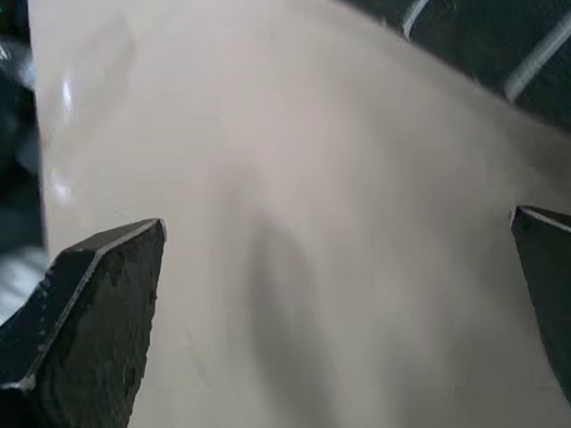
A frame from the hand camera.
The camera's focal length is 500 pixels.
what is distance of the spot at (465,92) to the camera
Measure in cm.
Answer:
11.0 centimetres
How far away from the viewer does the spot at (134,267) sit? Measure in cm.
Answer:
8.3 centimetres
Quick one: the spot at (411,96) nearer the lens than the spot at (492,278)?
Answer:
no
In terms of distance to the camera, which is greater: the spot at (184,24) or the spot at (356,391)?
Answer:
the spot at (184,24)
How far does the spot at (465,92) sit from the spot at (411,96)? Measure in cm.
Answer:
1.4 centimetres
